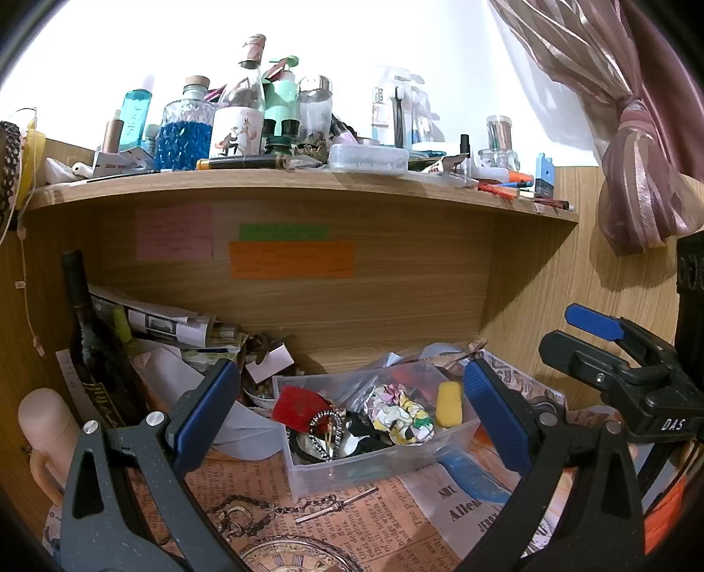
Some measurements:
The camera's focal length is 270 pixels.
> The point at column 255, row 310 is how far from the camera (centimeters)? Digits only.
43.3
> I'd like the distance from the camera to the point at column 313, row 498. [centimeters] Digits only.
23.5
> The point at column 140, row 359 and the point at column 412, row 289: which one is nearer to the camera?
point at column 140, row 359
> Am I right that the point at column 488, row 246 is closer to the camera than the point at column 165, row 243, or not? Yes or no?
no
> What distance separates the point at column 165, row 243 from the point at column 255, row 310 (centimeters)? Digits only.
19.2
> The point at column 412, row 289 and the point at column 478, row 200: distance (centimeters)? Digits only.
27.4
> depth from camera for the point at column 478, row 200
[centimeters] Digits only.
25.1
